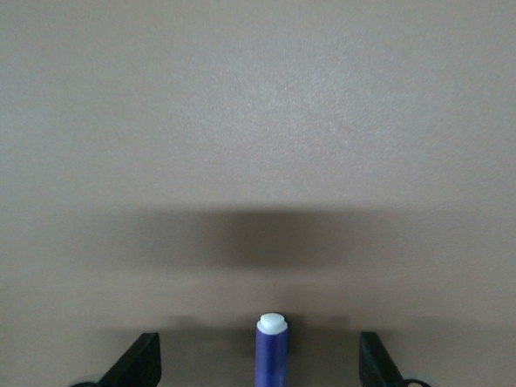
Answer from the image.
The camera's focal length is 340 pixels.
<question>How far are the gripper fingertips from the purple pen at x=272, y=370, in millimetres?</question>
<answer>15 mm</answer>
